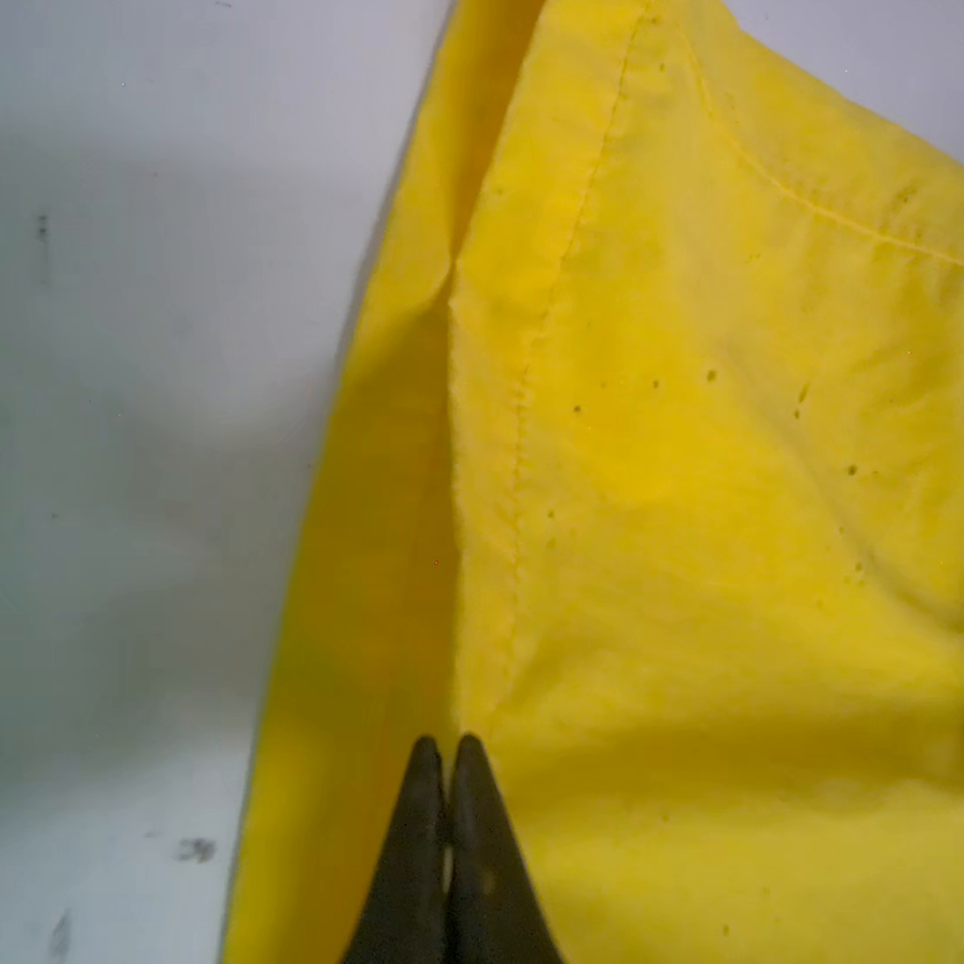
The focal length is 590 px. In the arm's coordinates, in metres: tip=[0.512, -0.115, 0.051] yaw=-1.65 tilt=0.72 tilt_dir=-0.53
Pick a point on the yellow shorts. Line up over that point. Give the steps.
Yellow shorts: pixel (791, 503)
Going straight down, the gripper lands at: (391, 719)
Offset right in the picture ≈ 0.101 m
Offset up in the picture ≈ 0.040 m
Picture right, in the arm's axes = (cos(yaw), sin(yaw)) = (cos(-1.65), sin(-1.65)) = (-0.079, -0.997)
Picture up, in the arm's axes = (-sin(yaw), cos(yaw)) = (0.997, -0.079)
Move = offset right · picture right + offset up · picture up = 0.101 · (-0.079, -0.997) + 0.040 · (0.997, -0.079) = (0.032, -0.104) m
New position = tip + move = (0.512, -0.115) + (0.032, -0.104) = (0.544, -0.219) m
Length of the move = √(0.032² + (-0.104)²) = 0.109 m
Lined up to begin with (within 0.02 m)? 0.109 ≥ 0.02, so no
